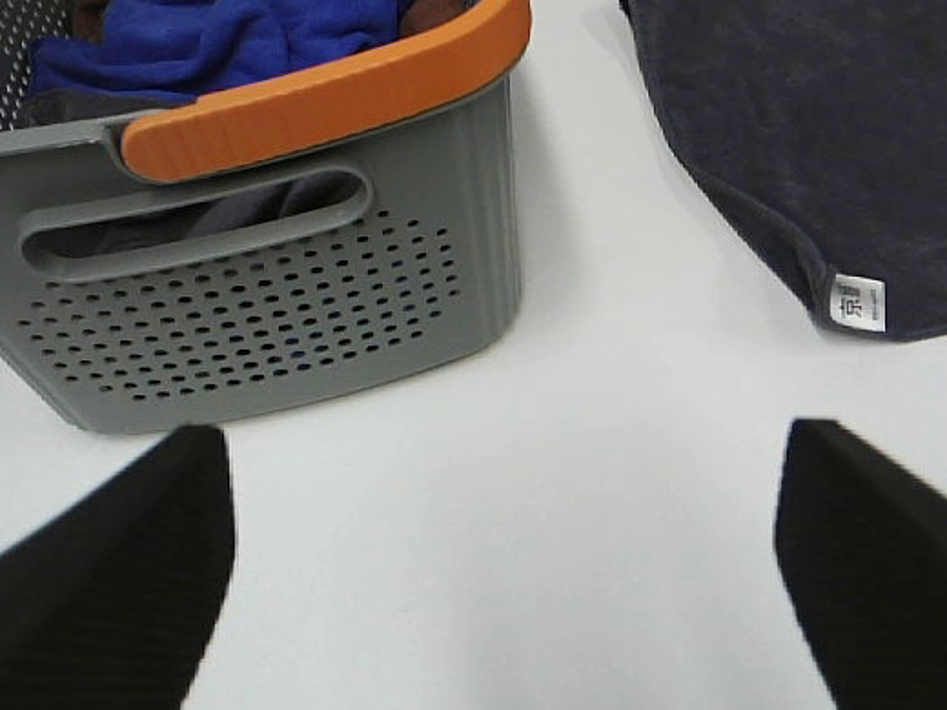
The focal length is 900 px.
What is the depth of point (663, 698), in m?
0.332
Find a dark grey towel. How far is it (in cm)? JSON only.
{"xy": [873, 97], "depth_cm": 53.9}
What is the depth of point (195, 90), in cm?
48.6
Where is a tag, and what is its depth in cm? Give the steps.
Pixel: (856, 297)
Edge pixels: (830, 299), (884, 306)
Size in the image = sqrt((884 - 830)^2 + (306 - 299)^2) = 54 px
Physical size: about 2.6 cm
Depth = focal length * physical size / size in the image = 900 * 2.6 / 54 = 43.3 cm
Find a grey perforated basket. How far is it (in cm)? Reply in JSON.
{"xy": [383, 284], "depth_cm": 37.5}
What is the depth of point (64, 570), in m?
0.082
